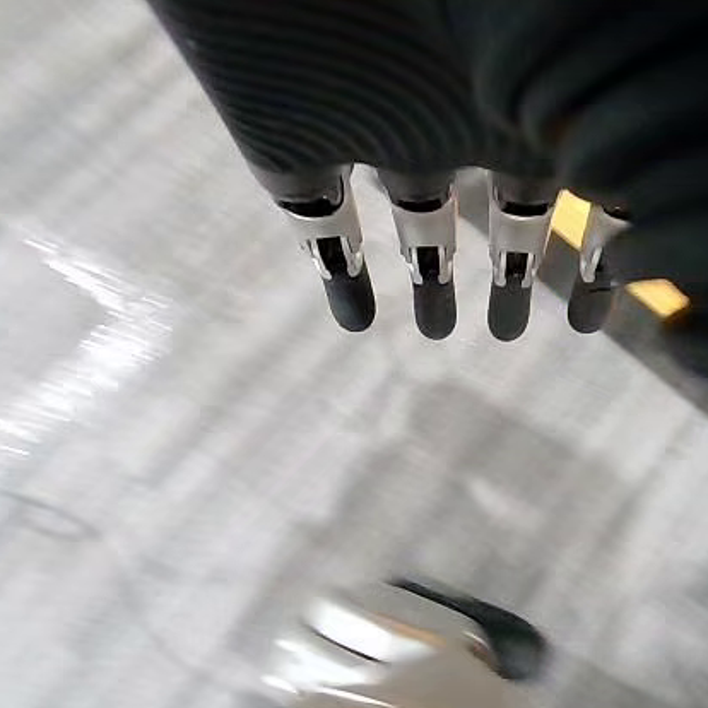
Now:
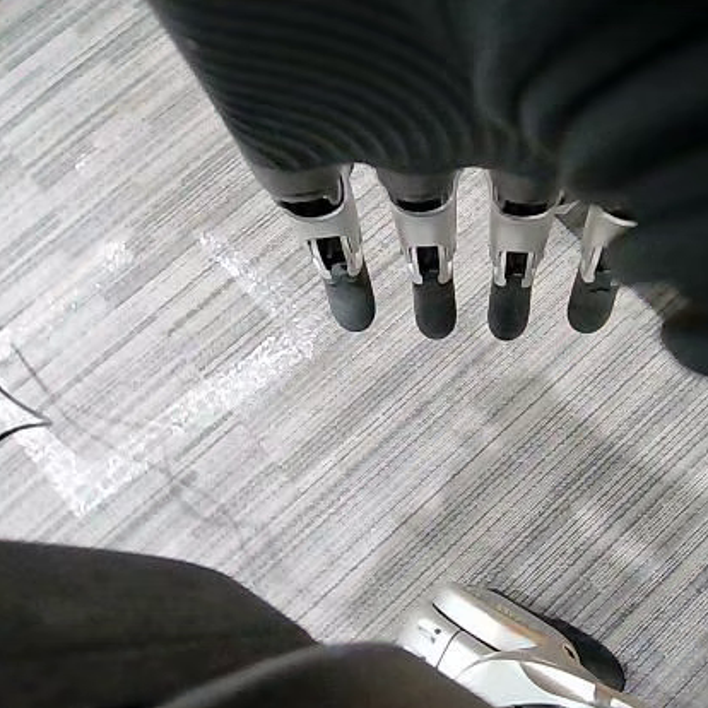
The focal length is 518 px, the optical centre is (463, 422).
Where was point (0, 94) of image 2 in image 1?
out of view
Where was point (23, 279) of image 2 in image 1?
out of view
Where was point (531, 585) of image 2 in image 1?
[442, 571]
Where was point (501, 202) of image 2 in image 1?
on the gripper
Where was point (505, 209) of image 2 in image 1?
on the gripper
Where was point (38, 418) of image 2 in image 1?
out of view
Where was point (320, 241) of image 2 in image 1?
on the gripper
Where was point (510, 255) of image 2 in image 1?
on the gripper
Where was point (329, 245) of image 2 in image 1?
on the gripper
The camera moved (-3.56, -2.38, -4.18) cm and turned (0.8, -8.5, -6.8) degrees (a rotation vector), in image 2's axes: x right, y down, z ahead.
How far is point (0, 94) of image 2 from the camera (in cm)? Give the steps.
Match in image 1: out of view, so can't triangulate
Depth ≈ 80.9 cm
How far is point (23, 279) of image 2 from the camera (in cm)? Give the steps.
Match in image 1: out of view, so can't triangulate
Depth ≈ 72.7 cm
